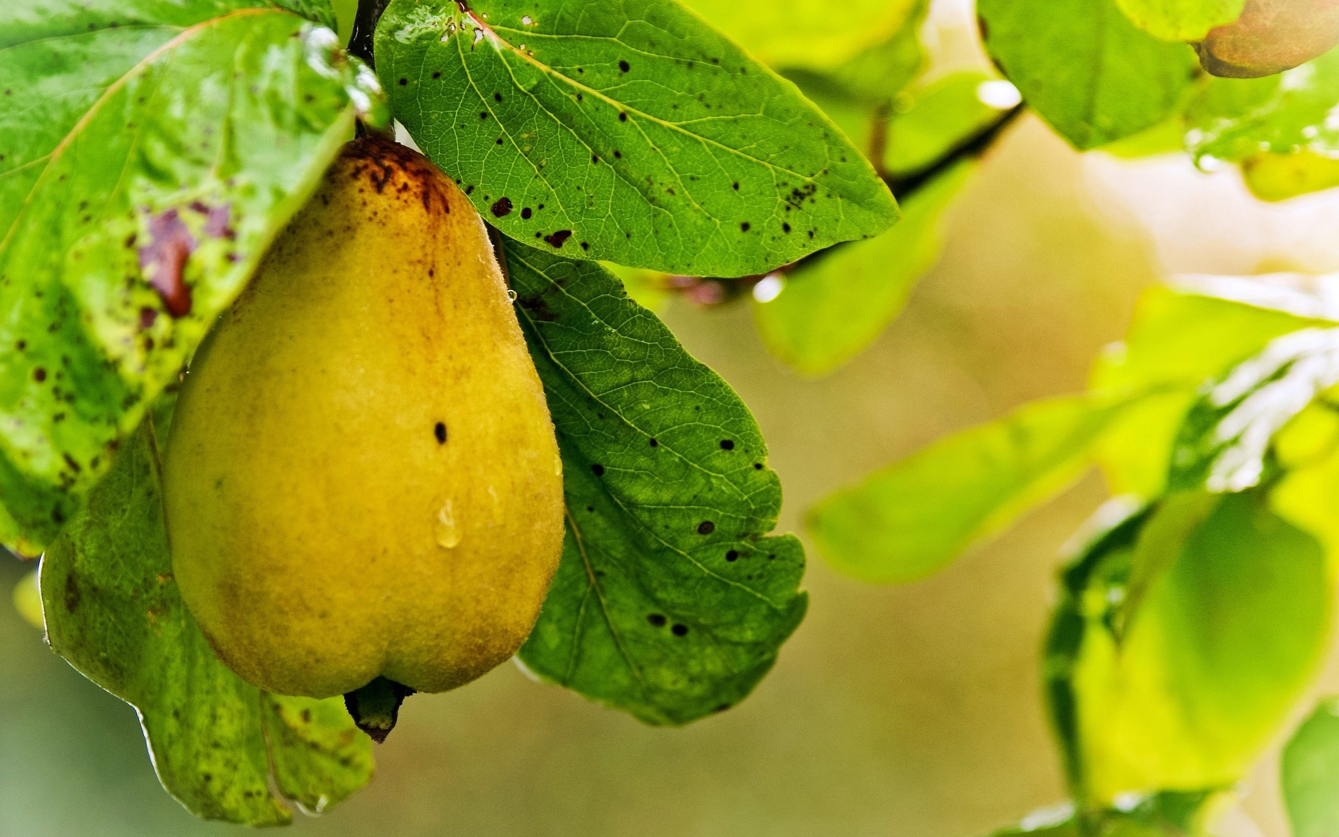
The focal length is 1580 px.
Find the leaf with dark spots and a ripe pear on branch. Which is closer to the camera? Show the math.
Leaf with dark spots: at (648, 506), depth ≈ 29.5 cm
Ripe pear on branch: at (366, 450), depth ≈ 22.5 cm
Compare the depths: 22.5 < 29.5
Closer: ripe pear on branch
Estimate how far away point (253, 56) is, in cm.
22.0
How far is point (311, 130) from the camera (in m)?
0.21
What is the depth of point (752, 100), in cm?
24.5
